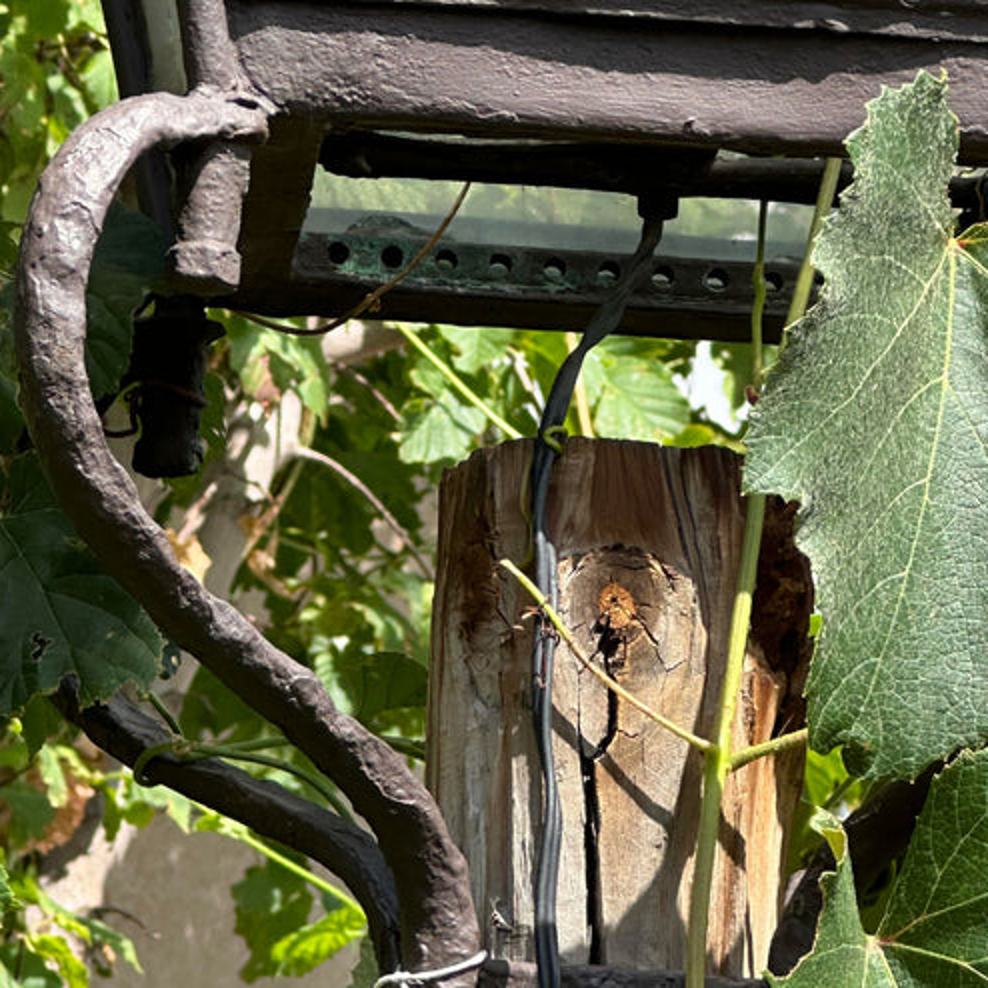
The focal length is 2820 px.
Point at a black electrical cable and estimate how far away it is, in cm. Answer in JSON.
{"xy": [549, 639], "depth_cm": 89.6}
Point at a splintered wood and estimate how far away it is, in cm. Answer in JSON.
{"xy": [605, 743], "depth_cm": 90.1}
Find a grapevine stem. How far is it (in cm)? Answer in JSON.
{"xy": [733, 679], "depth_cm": 88.9}
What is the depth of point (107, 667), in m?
0.914
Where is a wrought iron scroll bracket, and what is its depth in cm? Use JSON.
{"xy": [209, 617], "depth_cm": 82.5}
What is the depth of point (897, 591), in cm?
81.0
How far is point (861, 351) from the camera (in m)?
0.813
